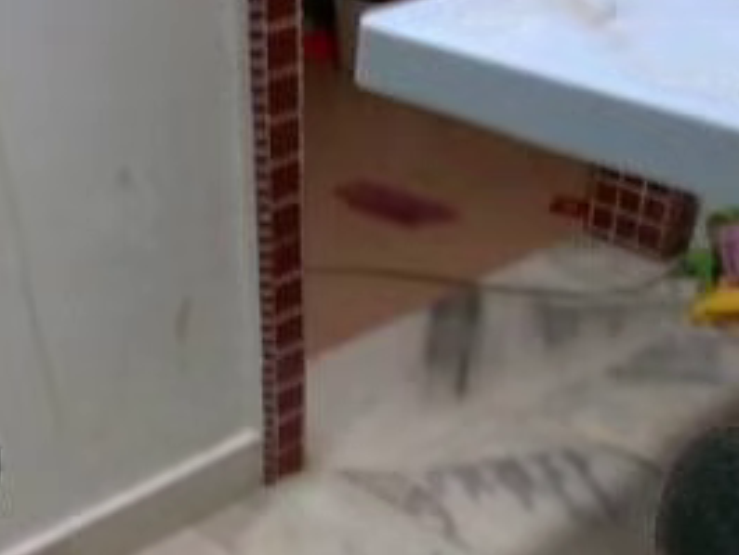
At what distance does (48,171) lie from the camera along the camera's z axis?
42.94 inches

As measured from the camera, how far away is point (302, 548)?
1.34m

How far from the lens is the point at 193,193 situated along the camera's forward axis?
4.010 ft

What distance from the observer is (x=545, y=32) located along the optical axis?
0.74 metres

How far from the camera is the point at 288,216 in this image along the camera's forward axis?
1303 mm

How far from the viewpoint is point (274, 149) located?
1.26m

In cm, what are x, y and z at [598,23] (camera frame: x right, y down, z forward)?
(14.2, -16.0, 75.3)

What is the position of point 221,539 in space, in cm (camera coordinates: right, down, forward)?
(-18.0, 31.7, 135.0)

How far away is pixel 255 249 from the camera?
4.240 feet

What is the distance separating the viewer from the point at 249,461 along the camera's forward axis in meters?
1.41

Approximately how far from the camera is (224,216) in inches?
49.64
